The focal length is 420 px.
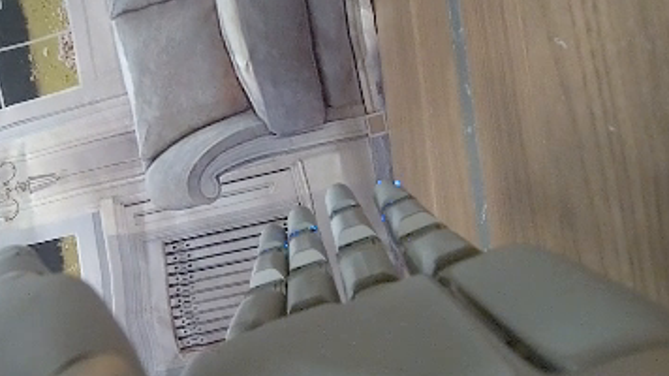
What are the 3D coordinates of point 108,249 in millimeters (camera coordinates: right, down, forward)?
(-313, 78, 526)

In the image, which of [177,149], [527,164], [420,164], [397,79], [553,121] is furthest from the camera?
[177,149]

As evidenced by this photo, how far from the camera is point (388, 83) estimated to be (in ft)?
1.791

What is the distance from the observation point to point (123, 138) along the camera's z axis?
54.6 cm

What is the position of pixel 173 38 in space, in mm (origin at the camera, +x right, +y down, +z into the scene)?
(-224, -192, 549)

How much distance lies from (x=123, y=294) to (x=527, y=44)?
51.4 cm

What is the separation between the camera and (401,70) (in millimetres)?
477

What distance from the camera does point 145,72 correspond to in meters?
0.547

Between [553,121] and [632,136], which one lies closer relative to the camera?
[632,136]

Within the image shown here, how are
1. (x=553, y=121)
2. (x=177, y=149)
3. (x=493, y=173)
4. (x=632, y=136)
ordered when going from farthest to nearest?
(x=177, y=149) > (x=493, y=173) > (x=553, y=121) > (x=632, y=136)

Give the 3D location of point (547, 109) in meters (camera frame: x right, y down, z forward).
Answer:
(0.089, -0.031, 0.210)

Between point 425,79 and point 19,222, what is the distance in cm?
55.8

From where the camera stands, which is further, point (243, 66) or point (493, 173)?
point (243, 66)

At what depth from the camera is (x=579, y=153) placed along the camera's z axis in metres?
0.190

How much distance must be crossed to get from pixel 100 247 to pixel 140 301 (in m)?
0.091

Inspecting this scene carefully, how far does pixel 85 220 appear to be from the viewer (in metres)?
0.529

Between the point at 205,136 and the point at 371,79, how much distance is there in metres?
0.233

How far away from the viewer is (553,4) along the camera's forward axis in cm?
19.9

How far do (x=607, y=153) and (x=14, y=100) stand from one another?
678 mm

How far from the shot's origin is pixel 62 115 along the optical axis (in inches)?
21.24

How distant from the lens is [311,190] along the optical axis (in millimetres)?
560

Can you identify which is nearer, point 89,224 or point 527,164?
point 527,164

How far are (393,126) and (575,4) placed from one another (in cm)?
35.5
